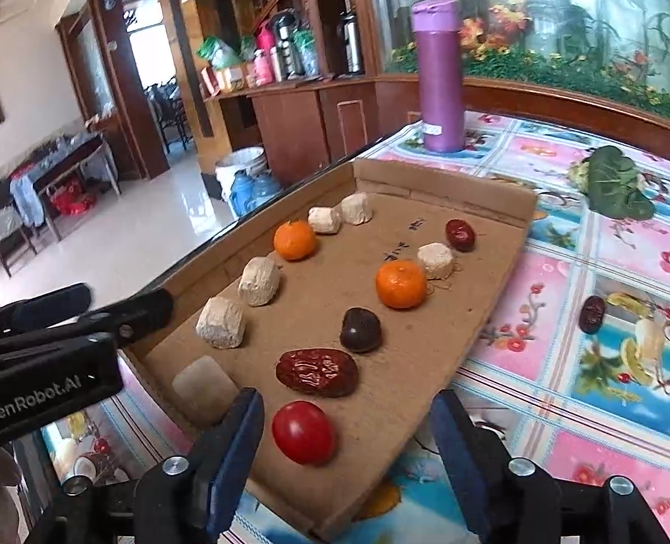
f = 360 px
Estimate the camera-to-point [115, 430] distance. The camera is 18.8 cm from point [115, 430].
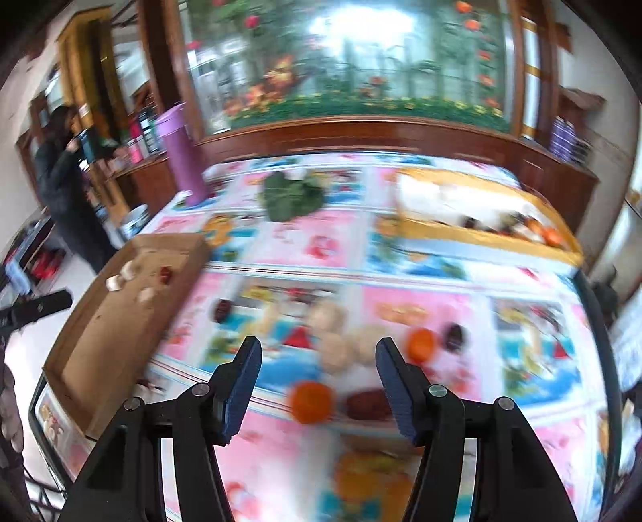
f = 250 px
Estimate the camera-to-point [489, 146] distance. The camera is 89.4 cm from point [489, 146].
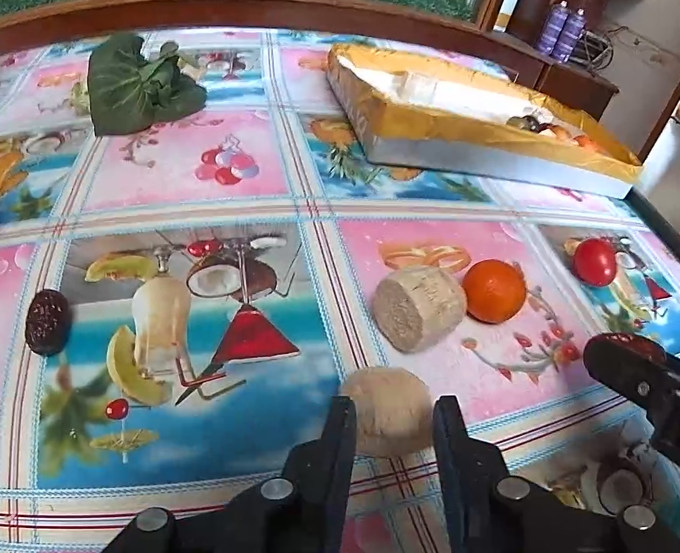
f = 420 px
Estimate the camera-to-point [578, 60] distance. The camera is 123.2 cm from point [578, 60].
